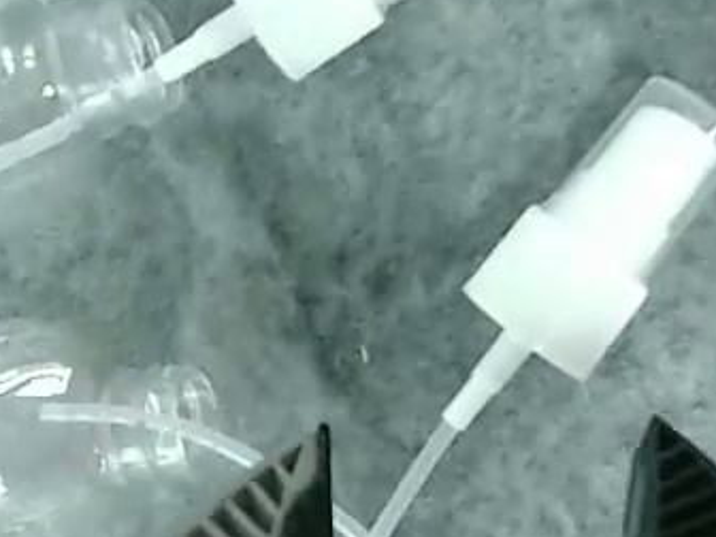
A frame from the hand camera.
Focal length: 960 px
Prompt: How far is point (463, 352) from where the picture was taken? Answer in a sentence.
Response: Its depth is about 15.7 cm.

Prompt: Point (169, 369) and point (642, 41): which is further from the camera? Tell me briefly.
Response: point (169, 369)

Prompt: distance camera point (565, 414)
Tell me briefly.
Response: Close to 15.3 cm.

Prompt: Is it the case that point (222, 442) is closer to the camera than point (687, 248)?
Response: No

